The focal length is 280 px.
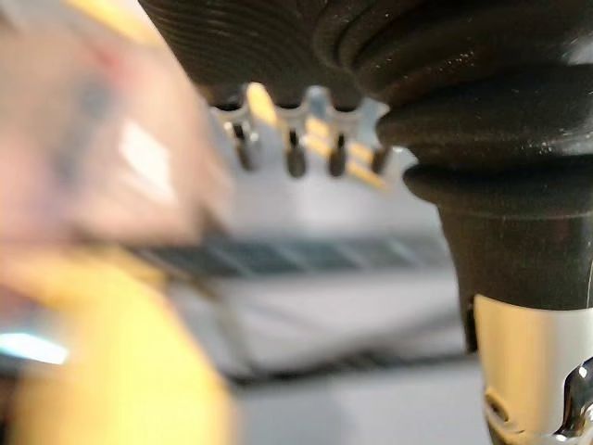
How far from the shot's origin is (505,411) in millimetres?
72

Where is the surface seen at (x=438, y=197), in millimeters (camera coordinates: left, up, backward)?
(-28, 7, -59)

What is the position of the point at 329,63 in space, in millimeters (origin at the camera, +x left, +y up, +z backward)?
(-6, 39, -66)

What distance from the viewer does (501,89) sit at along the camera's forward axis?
49 mm

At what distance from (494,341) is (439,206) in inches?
1.36

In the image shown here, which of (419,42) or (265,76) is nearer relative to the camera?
(419,42)

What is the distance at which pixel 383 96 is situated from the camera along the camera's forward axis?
0.064 meters

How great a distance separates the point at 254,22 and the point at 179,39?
1.9 centimetres

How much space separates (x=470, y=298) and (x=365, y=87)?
5.5cm

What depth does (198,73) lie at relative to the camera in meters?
0.078

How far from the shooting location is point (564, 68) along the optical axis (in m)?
0.048

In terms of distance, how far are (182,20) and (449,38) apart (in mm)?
58

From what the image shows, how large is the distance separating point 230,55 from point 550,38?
6.7cm

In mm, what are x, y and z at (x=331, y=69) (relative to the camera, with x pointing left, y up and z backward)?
(-7, 43, -75)

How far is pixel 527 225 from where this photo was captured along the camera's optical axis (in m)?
0.049

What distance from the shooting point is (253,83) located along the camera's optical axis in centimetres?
8.4

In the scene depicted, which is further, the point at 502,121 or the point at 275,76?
the point at 275,76

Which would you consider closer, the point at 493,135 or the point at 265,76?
the point at 493,135

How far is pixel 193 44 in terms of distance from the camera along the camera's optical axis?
6.9 cm

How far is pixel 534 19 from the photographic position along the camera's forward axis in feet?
0.151

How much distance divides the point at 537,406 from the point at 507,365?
0.037 ft
